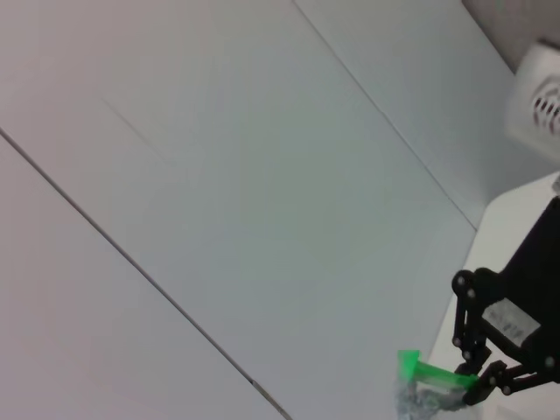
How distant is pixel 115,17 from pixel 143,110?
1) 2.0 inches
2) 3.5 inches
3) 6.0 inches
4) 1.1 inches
2

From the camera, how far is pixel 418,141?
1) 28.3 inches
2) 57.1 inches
1

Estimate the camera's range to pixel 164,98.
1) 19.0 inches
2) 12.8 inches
1

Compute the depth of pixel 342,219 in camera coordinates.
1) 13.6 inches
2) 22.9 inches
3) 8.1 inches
2

